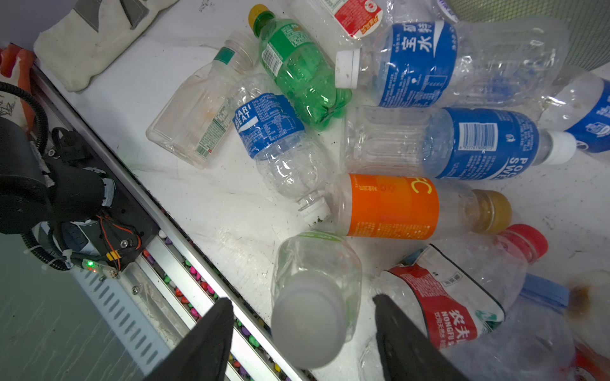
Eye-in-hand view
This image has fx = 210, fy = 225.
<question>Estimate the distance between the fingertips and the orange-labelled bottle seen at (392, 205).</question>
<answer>5.0 inches</answer>
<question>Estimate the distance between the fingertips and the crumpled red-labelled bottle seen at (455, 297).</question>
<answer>6.6 inches</answer>
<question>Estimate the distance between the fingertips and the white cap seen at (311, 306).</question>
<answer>0.4 inches</answer>
